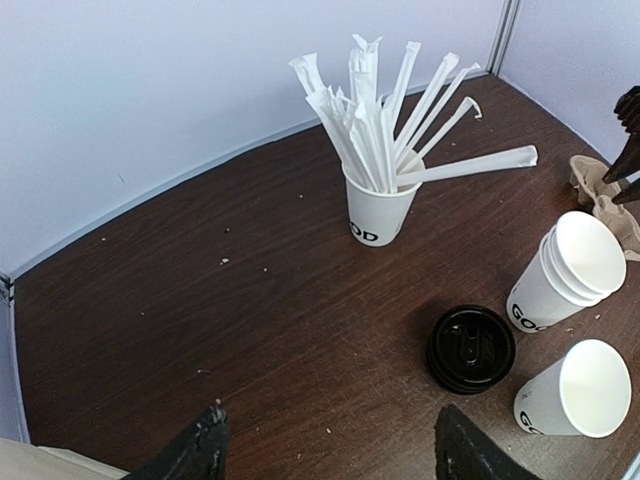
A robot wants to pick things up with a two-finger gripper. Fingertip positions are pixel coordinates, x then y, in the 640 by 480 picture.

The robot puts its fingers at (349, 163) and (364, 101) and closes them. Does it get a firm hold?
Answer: Yes

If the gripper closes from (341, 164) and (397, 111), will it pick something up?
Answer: Yes

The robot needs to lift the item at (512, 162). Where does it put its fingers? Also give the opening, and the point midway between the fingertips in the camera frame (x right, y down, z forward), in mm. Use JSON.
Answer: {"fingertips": [[297, 118], [403, 140]], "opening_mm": 84, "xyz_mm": [14, -91, 241]}

